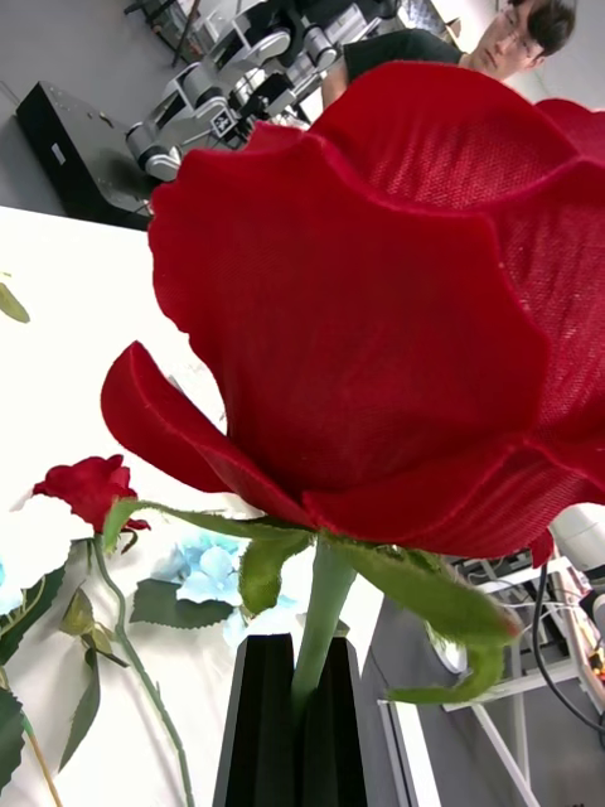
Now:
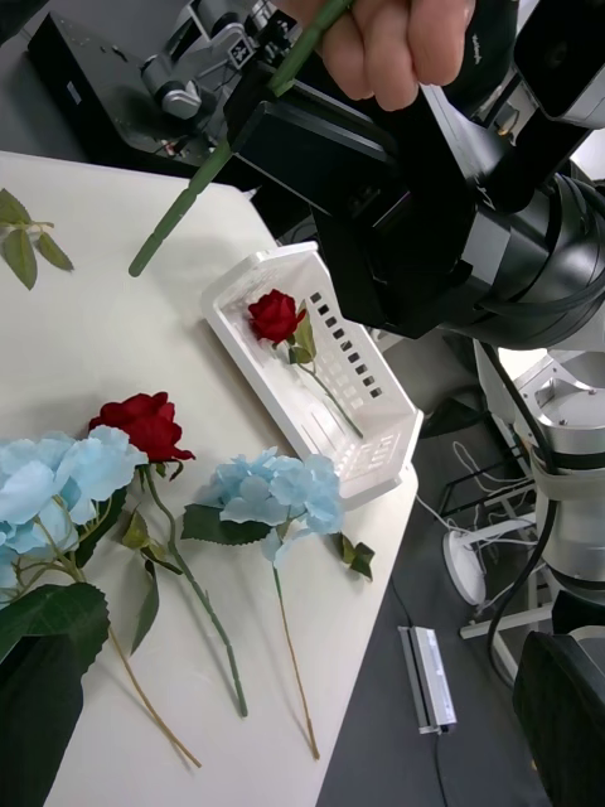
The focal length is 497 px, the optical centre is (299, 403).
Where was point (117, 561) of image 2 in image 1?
[53, 651]
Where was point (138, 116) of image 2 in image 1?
[120, 177]
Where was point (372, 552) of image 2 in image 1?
[347, 627]
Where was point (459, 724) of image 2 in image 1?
out of view
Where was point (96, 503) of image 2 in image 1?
[23, 590]
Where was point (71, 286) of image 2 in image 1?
[25, 339]
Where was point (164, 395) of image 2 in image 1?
[119, 458]
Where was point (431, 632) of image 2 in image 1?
[413, 707]
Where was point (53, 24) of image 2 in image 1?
[42, 91]
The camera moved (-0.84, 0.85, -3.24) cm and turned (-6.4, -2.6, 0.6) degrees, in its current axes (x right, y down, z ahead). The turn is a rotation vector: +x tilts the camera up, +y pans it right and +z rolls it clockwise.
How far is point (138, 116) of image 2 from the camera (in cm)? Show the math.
In image 1: (120, 177)
Lens distortion: small
With the camera's turn undone = (120, 177) rotated by (6.4, 2.6, -0.6) degrees = (133, 112)
Parallax in x = 133 - 138 = -5 px, too small to triangulate
Depth by eye ~ 204.1 cm
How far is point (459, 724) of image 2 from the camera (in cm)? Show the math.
In image 1: out of view, so can't triangulate
Depth by eye ~ 215.1 cm
